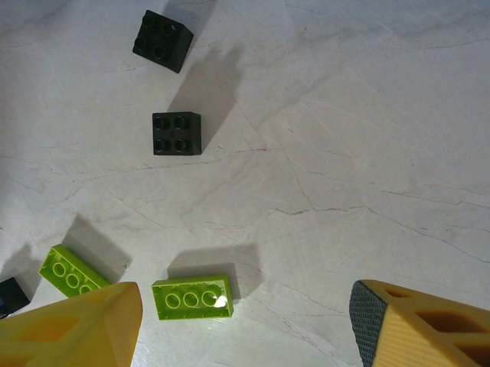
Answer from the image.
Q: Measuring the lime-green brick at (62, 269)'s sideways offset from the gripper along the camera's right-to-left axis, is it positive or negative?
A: Positive
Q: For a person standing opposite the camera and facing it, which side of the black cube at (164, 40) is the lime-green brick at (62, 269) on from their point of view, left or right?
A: Right
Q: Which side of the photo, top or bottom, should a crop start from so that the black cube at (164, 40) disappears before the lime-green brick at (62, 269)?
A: Top
